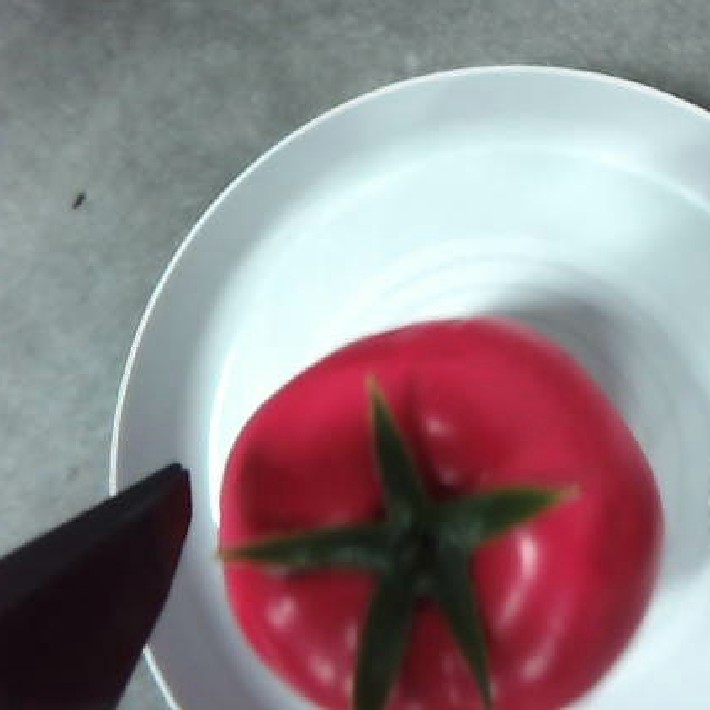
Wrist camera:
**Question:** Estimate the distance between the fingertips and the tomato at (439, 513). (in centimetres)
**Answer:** 0.7 cm

